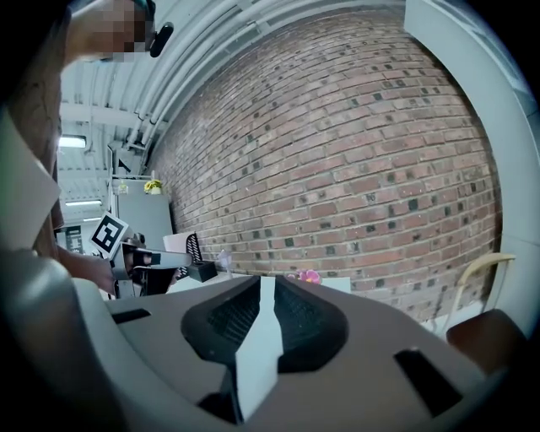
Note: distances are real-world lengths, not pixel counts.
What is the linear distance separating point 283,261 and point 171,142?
183.1 centimetres

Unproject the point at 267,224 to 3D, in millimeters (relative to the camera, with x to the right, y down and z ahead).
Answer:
(-17, 60, 640)

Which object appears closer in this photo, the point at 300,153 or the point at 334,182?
the point at 334,182

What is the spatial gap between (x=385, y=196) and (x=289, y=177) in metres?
0.401

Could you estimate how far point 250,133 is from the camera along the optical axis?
0.652 m

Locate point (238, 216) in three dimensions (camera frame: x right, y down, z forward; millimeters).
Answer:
(-187, 19, 731)

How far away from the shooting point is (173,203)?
120.3 cm

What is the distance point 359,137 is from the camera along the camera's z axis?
40.4cm

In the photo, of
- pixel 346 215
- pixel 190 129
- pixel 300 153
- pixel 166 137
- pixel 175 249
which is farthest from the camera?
pixel 166 137

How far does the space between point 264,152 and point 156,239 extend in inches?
48.24

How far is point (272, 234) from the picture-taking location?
629mm

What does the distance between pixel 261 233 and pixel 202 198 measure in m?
0.566

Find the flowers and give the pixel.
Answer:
(305, 276)

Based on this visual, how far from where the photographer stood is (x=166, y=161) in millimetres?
1306

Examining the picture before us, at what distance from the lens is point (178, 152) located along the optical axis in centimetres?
111.2

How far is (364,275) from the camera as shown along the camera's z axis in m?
0.429

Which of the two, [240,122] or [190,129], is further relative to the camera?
[190,129]

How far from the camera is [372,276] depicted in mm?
413
